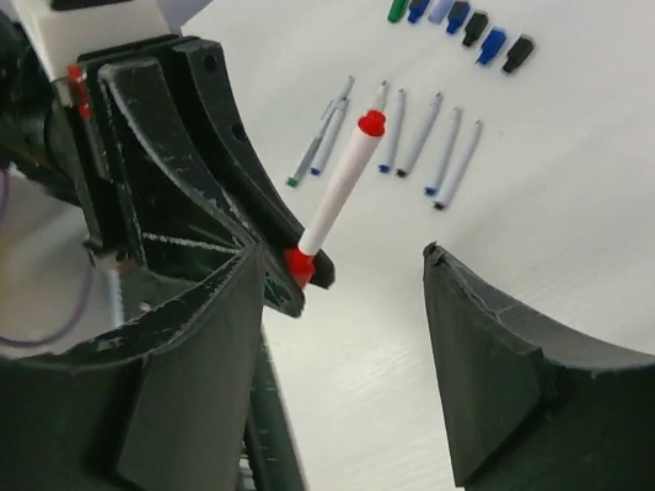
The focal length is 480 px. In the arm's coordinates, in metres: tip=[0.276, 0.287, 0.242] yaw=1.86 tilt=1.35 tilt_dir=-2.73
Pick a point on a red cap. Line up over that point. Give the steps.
Red cap: at (372, 122)
Spot straight below the gripper: (499, 344)
Gap right in the image ≈ 0.015 m, after correcting for the viewing angle (in raw pixels, the point is left of the landing spot)
Gap up in the image ≈ 0.038 m
Image right, in the arm's axes = (cos(yaw), sin(yaw)) = (cos(1.86), sin(1.86)) = (-0.285, 0.958)
Image up, in the arm's axes = (-sin(yaw), cos(yaw)) = (-0.958, -0.285)
Move = gap right × image right + gap up × image up = 0.015 × (-0.285, 0.958) + 0.038 × (-0.958, -0.285) = (-0.041, 0.004) m
Goal = tip + move = (0.276, 0.287) + (-0.041, 0.004) = (0.235, 0.291) m
Distance to move = √((-0.041)² + 0.004²) = 0.041 m
Lined up before moving (within 0.02 m)? 0.041 ≥ 0.02, so no
